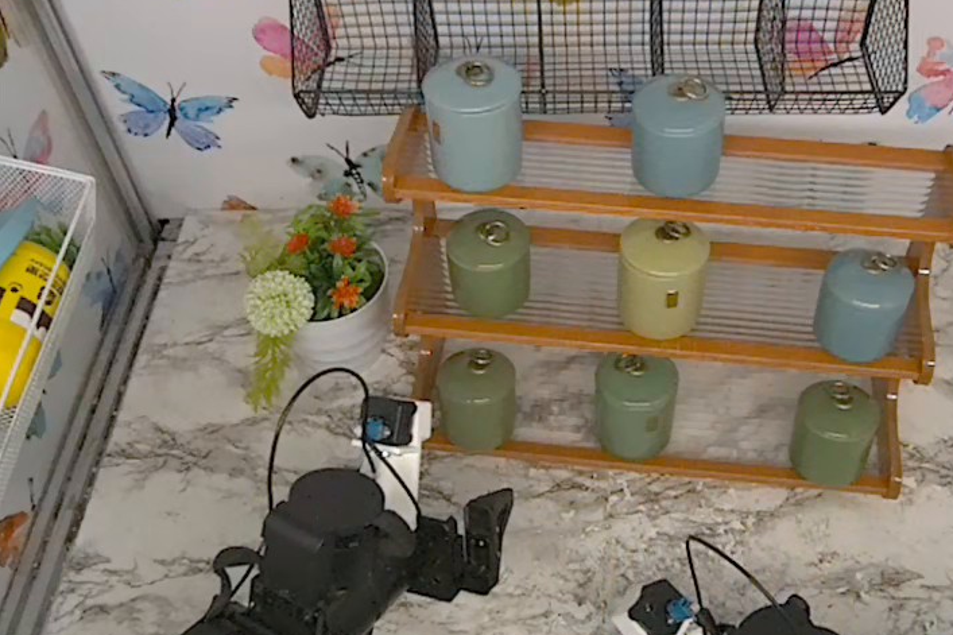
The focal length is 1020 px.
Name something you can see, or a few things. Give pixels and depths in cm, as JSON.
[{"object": "yellow canister", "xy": [662, 259], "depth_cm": 88.1}, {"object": "white pot with flowers", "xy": [322, 308], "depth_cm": 101.1}, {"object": "wooden three-tier shelf", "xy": [763, 326], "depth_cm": 96.9}]
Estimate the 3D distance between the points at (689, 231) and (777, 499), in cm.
29.5
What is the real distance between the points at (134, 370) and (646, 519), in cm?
58.3
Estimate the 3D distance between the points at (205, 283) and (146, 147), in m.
0.172
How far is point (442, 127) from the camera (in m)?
0.817
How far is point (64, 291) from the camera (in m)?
0.766
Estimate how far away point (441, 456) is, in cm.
103.0
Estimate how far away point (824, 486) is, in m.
0.986
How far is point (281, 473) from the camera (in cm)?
102.0
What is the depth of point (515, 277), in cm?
92.6
